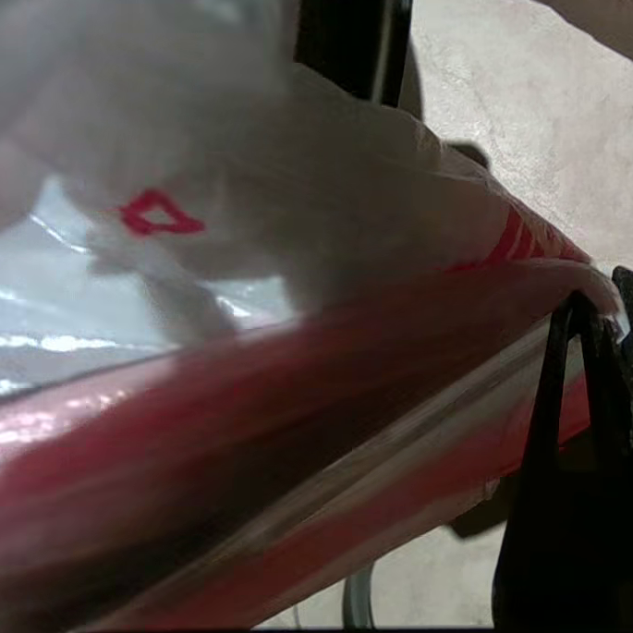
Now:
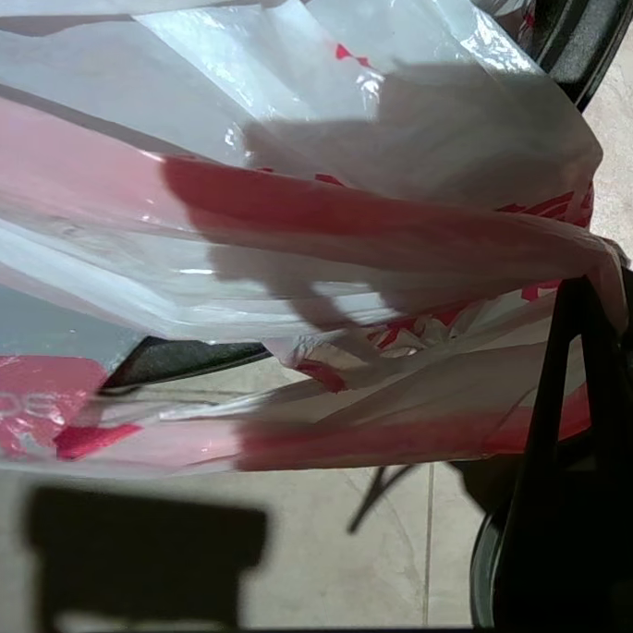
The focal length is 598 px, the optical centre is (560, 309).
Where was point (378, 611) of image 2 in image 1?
out of view
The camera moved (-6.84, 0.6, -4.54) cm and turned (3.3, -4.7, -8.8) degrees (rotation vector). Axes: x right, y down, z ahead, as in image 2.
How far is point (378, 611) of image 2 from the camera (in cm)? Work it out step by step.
Same point in image 1: out of view, so can't triangulate
Estimated depth: about 41.2 cm
